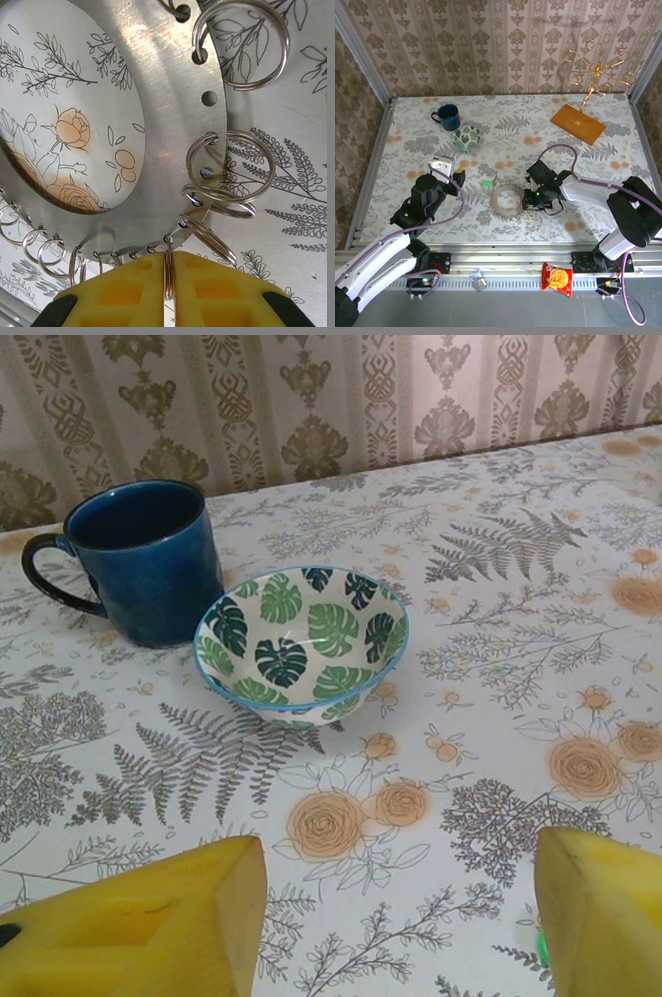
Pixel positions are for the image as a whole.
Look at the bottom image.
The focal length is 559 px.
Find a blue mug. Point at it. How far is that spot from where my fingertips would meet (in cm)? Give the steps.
Where the fingertips would meet: at (400, 858), depth ≈ 9.4 cm
Blue mug: at (142, 562), depth ≈ 33.5 cm
Forward = object depth - fingertip depth = 33.5 - 9.4 = 24.1 cm
Right of the fingertips ≈ -15.1 cm
Down from the fingertips ≈ -9.1 cm
Total distance = √(forward² + right² + down²) = √(24.1² + (-15.1)² + (-9.1)²) = 29.9 cm
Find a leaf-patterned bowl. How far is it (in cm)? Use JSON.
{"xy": [302, 640], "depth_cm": 37.3}
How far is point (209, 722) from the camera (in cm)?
34.3
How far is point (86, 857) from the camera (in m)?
0.28
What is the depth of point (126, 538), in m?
0.40
